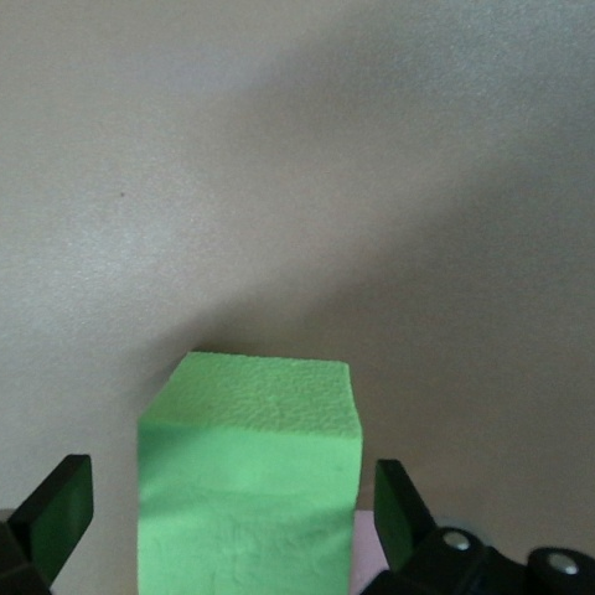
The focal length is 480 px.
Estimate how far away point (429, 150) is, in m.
0.160
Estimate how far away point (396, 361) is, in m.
0.179
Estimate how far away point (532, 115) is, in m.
0.155
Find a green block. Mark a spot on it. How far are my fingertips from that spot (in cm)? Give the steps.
Where the fingertips would meet: at (234, 484), depth ≈ 16.4 cm
Green block: at (251, 440), depth ≈ 12.6 cm
Ahead = object depth - fingertip depth = 12.6 - 16.4 = -3.8 cm
Right of the fingertips ≈ 0.7 cm
Down from the fingertips ≈ -2.6 cm
Straight-line distance = sqrt(ahead^2 + right^2 + down^2) = sqrt((-3.8)^2 + 0.7^2 + (-2.6)^2) = 4.7 cm
